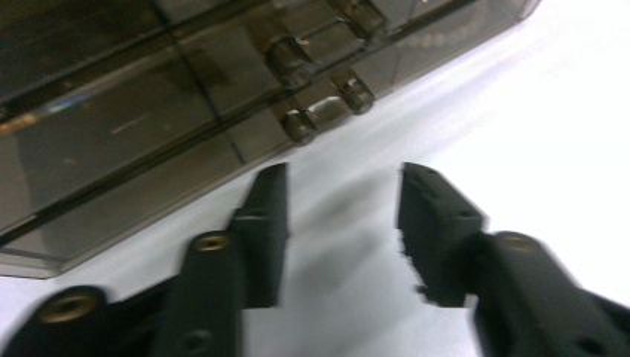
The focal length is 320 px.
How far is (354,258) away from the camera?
11.6 cm

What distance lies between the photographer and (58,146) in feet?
0.241

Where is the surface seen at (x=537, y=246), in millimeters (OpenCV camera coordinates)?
(47, 14, 67)

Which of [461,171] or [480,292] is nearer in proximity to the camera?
[480,292]

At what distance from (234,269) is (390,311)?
68 mm

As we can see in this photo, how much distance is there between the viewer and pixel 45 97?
63mm

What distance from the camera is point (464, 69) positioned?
14.5 centimetres

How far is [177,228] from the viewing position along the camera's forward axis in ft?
0.399

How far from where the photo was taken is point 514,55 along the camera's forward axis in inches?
5.78

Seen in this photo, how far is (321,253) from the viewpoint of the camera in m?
0.117

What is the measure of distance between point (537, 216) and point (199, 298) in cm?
12.2

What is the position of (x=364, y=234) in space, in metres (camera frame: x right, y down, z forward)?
(0.019, 0.021, 0.119)

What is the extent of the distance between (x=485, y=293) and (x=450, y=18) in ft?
0.332

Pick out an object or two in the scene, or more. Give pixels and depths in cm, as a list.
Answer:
- box (149,112): 7.9 cm

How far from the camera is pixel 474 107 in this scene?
137mm
